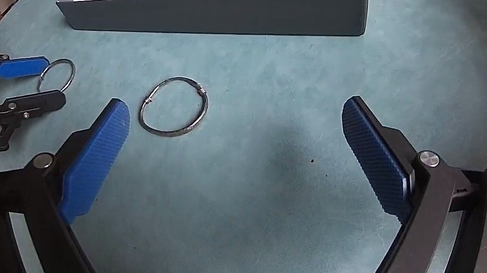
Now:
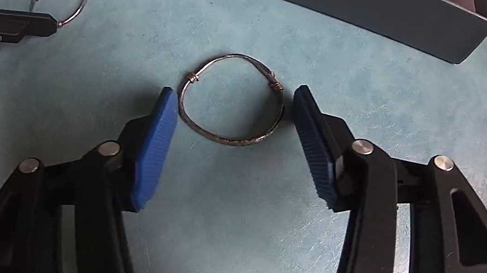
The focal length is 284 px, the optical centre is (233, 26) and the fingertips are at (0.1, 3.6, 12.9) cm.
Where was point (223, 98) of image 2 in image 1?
[168, 108]
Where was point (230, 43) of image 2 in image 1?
[171, 73]
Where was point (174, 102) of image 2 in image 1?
[123, 115]
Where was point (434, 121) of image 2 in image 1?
[340, 86]
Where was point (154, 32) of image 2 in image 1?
[123, 79]
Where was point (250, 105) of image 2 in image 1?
[186, 108]
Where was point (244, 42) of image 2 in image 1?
[180, 70]
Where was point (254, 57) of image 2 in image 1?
[186, 76]
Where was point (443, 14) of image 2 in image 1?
[329, 0]
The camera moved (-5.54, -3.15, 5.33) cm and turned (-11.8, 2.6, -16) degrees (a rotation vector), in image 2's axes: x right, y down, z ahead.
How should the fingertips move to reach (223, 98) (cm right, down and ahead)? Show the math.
In image 1: (168, 108)
Lens distortion: too large to triangulate
Depth by eye: about 13.0 cm
Right of the camera = (x - centre x) * depth / focal length = (223 - 233) * 13.0 / 284 = -0.5 cm
Down from the camera = (y - centre y) * depth / focal length = (98 - 26) * 13.0 / 284 = 3.3 cm
Offset = (right, down, depth) - fingertips = (-0.5, 3.3, 13.0) - (0.1, 3.6, 12.9) = (-0.6, -0.3, 0.1) cm
Between the fingers? yes
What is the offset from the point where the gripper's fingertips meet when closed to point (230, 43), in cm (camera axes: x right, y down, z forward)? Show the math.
In image 1: (171, 73)
Lens distortion: small
With the camera's turn undone = (171, 73) rotated by (11.8, -2.6, 16) degrees = (155, -6)
Disparity in x = 155 - 230 = -75 px
Pixels from centre = 155 - 233 = -78 px
Depth = (focal length * move right - pixels from centre * move ahead) / disparity = (284 * (-5.54) - (-78) * 5.33) / (-75) = (-1573.36 - (-415.74)) / (-75) = -1157.62 / (-75) = 15.4 cm
Right of the camera = (x - centre x) * depth / focal length = (230 - 233) * 15.4 / 284 = -0.2 cm
Down from the camera = (y - centre y) * depth / focal length = (43 - 26) * 15.4 / 284 = 0.9 cm
Offset = (right, down, depth) - fingertips = (-0.2, 0.9, 15.4) - (0.1, 3.6, 12.9) = (-0.3, -2.7, 2.5) cm
Between the fingers? no
